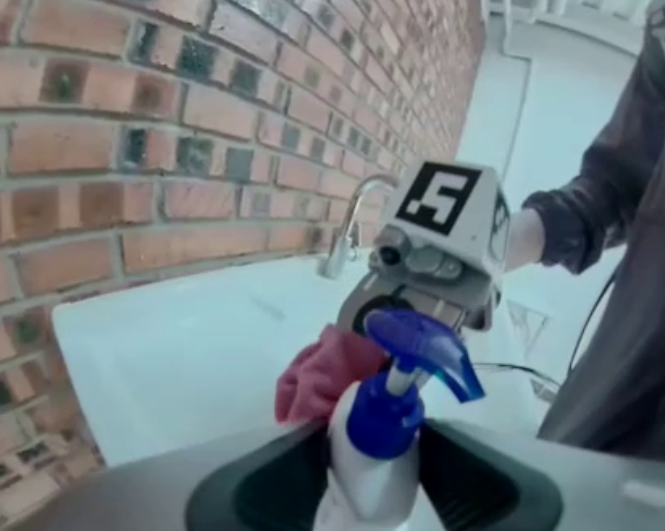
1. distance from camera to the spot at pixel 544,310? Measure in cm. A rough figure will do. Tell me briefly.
The spot at pixel 544,310 lies at roughly 112 centimetres from the camera.
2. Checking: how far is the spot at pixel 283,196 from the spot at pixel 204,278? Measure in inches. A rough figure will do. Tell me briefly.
The spot at pixel 283,196 and the spot at pixel 204,278 are 8 inches apart.
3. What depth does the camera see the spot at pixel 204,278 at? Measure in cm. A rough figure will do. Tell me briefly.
Measured from the camera, the spot at pixel 204,278 is 36 centimetres away.
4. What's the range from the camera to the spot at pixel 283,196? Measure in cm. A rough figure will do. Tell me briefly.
The spot at pixel 283,196 lies at roughly 46 centimetres from the camera.
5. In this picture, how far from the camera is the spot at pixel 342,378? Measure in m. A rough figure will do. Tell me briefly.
The camera sees the spot at pixel 342,378 at a depth of 0.14 metres.
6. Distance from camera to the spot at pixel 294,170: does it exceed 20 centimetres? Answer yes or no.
yes
